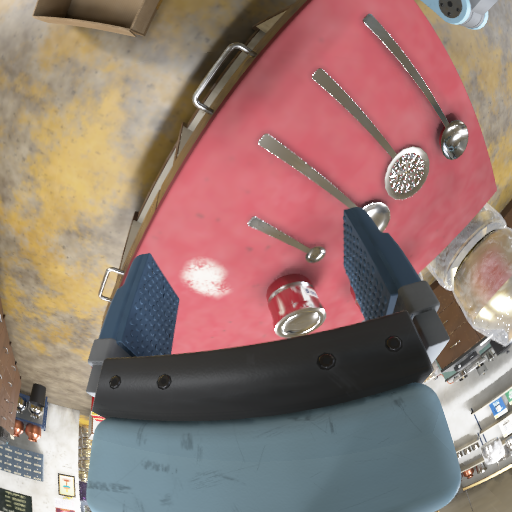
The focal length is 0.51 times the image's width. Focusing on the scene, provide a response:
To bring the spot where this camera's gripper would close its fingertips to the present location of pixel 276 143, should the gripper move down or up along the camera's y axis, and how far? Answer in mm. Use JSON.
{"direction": "up", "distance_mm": 139}

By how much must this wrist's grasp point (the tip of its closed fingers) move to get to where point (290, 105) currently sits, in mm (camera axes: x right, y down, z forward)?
(43, -179, 141)

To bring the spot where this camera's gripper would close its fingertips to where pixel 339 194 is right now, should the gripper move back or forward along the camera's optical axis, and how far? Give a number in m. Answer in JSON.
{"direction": "forward", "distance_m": 0.233}

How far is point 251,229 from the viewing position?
0.386 metres

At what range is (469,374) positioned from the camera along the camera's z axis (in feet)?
10.244

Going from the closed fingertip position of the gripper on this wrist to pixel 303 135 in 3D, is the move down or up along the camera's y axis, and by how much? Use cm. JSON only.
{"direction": "up", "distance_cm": 15.3}

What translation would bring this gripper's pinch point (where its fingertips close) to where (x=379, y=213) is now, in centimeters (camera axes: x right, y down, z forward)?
(21.4, -7.5, 28.0)

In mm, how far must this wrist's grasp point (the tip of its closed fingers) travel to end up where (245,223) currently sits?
250

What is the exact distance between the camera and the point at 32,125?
74.0 centimetres

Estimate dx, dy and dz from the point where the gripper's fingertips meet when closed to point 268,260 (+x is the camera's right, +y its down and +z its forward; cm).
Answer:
(2.3, 0.6, 30.6)

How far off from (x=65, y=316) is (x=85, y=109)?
148.2 cm

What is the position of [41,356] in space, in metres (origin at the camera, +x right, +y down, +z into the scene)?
(-2.142, 1.004, 1.859)

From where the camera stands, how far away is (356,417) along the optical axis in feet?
0.150

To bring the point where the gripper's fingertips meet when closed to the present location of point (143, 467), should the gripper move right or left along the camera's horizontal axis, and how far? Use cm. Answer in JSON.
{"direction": "left", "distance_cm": 2.4}

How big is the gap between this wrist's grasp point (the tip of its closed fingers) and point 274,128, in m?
0.223

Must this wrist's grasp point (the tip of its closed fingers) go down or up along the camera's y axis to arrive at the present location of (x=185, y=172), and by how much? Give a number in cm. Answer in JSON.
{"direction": "up", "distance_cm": 10.5}

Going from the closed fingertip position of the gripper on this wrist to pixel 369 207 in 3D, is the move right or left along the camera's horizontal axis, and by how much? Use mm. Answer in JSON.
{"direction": "right", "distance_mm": 188}

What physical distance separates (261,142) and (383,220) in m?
0.262

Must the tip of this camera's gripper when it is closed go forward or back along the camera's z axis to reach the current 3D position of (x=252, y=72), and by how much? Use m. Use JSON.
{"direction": "forward", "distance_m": 0.107}
